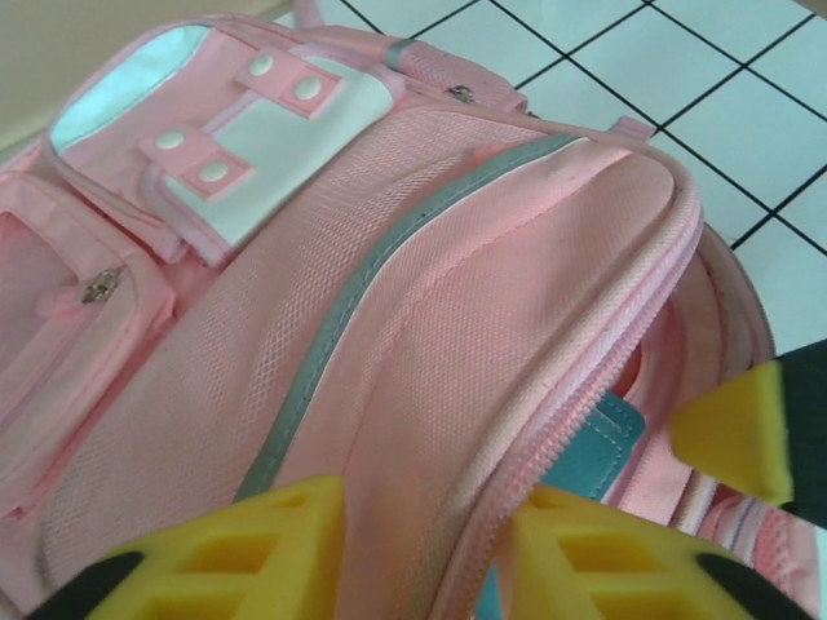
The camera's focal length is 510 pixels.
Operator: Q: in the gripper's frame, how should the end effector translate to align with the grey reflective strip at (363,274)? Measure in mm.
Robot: 12 to the left; 30 up
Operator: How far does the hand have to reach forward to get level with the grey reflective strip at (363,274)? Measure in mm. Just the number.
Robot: 35
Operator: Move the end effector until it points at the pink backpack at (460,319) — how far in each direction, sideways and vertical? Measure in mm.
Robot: 8 to the right; 28 up
